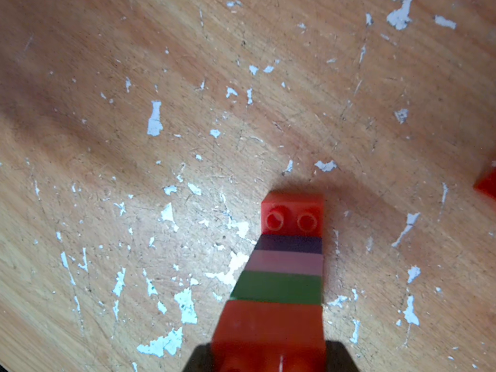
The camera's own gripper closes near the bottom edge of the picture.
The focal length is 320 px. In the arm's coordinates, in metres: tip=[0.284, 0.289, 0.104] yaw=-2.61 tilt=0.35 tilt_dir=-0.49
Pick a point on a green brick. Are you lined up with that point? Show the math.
Green brick: at (268, 287)
Going straight down, the gripper lands at: (271, 361)
Error right in the image ≈ -0.005 m
Error up in the image ≈ 0.012 m
Image right, in the arm's axes = (cos(yaw), sin(yaw)) = (cos(-2.61), sin(-2.61)) = (-0.862, -0.507)
Image up, in the arm's axes = (-sin(yaw), cos(yaw)) = (0.507, -0.862)
Move = error right × image right + error up × image up = -0.005 × (-0.862, -0.507) + 0.012 × (0.507, -0.862) = (0.010, -0.008) m
Target = tip + move = (0.284, 0.289) + (0.010, -0.008) = (0.294, 0.281) m
Length of the move = √(0.010² + (-0.008)²) = 0.013 m
Lined up (within 0.02 m)? 0.013 < 0.02, so yes
